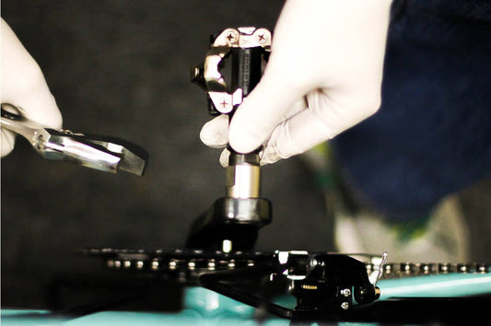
The straight-line distance between the bicycle chain @ 246,259 and the surface at 372,140 is twenty-seven centimetres.
The nearer to the camera, of the surface at 372,140 and the bicycle chain @ 246,259, is the bicycle chain @ 246,259.
Between the surface at 74,82 and the surface at 134,138, the distance is ten centimetres.
In camera coordinates, the surface at 228,22 has a depth of eighty centimetres.
The distance between the lens and the surface at 134,138 is seventy-eight centimetres.
